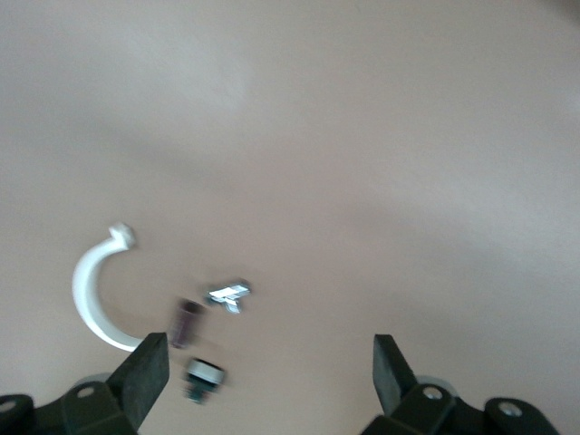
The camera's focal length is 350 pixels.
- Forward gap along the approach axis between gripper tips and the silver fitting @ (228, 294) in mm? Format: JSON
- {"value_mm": 303}
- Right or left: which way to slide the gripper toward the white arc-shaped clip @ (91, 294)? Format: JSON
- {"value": "left"}
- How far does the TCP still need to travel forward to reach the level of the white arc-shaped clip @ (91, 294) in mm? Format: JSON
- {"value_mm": 329}
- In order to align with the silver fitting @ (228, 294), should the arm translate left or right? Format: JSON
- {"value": "left"}
